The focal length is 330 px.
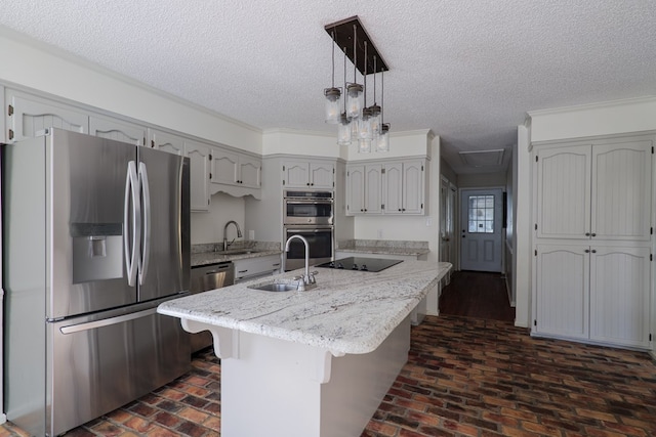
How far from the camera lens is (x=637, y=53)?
226cm

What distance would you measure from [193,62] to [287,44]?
764mm

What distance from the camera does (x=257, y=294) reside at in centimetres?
169

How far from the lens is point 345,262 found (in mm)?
2932

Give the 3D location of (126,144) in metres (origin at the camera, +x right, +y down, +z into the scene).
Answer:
(-1.31, -0.48, 2.16)

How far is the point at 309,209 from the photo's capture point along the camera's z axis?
430 cm

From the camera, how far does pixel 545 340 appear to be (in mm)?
3436

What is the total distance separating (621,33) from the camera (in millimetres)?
2008

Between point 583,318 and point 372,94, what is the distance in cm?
307

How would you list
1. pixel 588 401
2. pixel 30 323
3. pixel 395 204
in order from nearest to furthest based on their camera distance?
pixel 30 323
pixel 588 401
pixel 395 204

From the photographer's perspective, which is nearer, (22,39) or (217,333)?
(217,333)

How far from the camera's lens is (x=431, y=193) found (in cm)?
439

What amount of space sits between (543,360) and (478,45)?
2.67 metres

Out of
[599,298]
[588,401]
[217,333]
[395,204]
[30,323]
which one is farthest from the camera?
[395,204]

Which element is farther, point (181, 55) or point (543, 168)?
point (543, 168)

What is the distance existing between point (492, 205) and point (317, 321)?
7.53 m

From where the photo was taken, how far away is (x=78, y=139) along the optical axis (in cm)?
192

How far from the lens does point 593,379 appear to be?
8.52ft

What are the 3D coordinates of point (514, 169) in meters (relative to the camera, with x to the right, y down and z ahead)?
(2.68, -0.71, 4.79)

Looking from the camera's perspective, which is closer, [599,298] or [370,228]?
[599,298]

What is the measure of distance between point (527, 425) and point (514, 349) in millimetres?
1301

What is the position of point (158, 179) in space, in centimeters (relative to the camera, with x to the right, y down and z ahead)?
(-120, -27, 235)

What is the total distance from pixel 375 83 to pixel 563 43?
4.18ft
